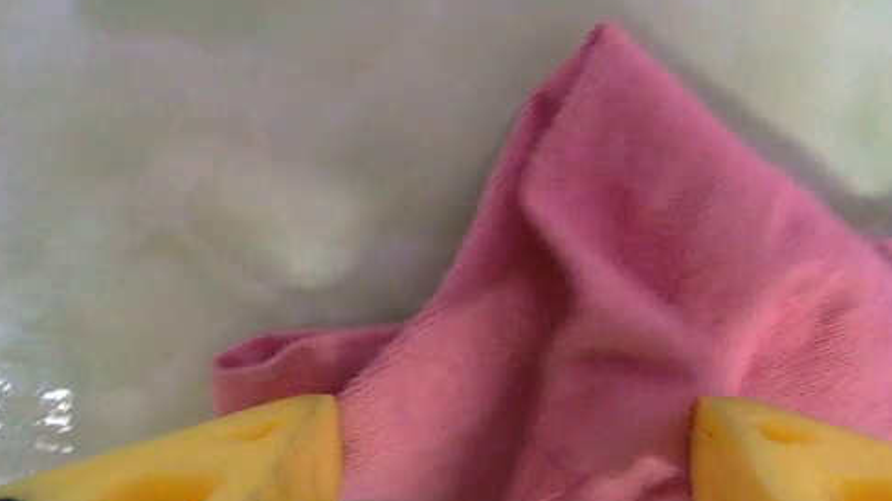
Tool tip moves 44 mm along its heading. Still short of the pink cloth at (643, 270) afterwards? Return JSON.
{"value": false}
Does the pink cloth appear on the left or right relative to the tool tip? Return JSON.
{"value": "right"}
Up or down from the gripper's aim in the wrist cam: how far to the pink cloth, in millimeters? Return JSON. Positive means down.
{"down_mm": -6}
